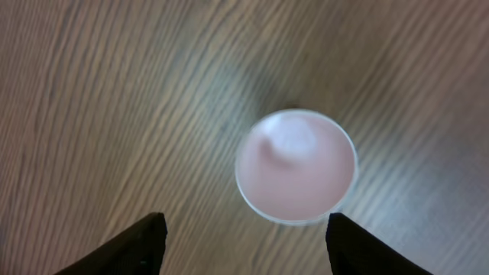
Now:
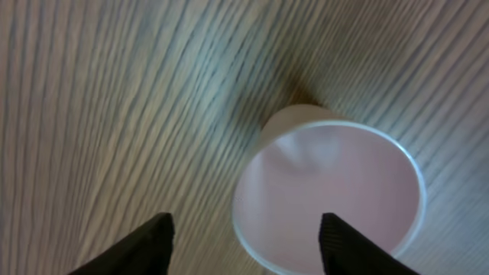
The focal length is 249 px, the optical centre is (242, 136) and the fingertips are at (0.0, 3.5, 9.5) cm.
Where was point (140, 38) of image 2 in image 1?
[175, 62]
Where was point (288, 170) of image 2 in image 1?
[278, 161]
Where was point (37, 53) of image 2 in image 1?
[99, 69]
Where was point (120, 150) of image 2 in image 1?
[150, 143]
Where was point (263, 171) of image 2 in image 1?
[259, 160]
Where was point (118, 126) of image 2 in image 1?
[151, 125]
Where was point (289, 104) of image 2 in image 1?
[280, 109]
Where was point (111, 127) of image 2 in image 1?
[146, 126]
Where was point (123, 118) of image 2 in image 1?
[155, 118]
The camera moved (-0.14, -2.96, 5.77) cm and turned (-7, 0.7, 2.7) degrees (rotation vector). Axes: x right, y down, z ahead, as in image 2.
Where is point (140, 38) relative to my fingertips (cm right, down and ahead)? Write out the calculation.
In image 1: (175, 62)
Lens distortion: small
Without the rotation = (175, 62) rotated by (7, -0.7, -2.7) degrees = (164, 31)
Shift in x = 164 - 140 = 24 px
Pixels from centre = 164 - 242 = -78 px
Depth = (focal length * move right - pixels from centre * move ahead) / shift = (249 * (-0.14) - (-78) * 5.77) / 24 = (-34.86 - (-450.06)) / 24 = 415.2 / 24 = 17.3 cm
Right of the camera = (x - centre x) * depth / focal length = (140 - 242) * 17.3 / 249 = -7.1 cm
Down from the camera = (y - centre y) * depth / focal length = (38 - 136) * 17.3 / 249 = -6.8 cm
Offset = (right, down, depth) - fingertips = (-7.1, -6.8, 17.3) - (0.0, 3.5, 9.5) = (-7.1, -10.3, 7.8) cm
Between the fingers? no
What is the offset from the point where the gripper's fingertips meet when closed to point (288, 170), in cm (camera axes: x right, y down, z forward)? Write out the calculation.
In image 1: (278, 161)
Lens distortion: small
Without the rotation = (278, 161) rotated by (7, -0.7, -2.7) degrees = (275, 129)
Shift in y = 129 - 170 = -41 px
Pixels from centre = 129 - 136 = -7 px
Depth = (focal length * move down - pixels from centre * move ahead) / shift = (249 * (-2.96) - (-7) * 5.77) / (-41) = (-737.04 - (-40.39)) / (-41) = -696.65 / (-41) = 17.0 cm
Right of the camera = (x - centre x) * depth / focal length = (288 - 242) * 17.0 / 249 = 3.1 cm
Down from the camera = (y - centre y) * depth / focal length = (170 - 136) * 17.0 / 249 = 2.3 cm
Offset = (right, down, depth) - fingertips = (3.1, 2.3, 17.0) - (0.0, 3.5, 9.5) = (3.1, -1.2, 7.5) cm
Between the fingers? no
